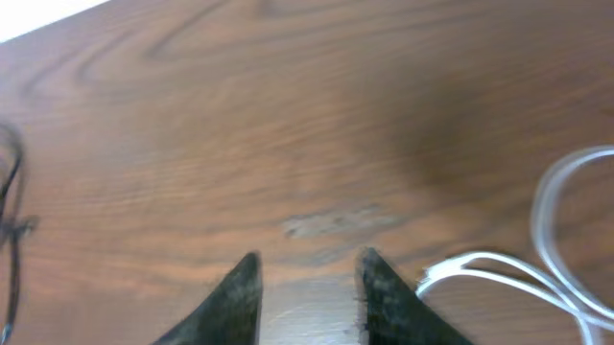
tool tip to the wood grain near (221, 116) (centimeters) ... 22.3
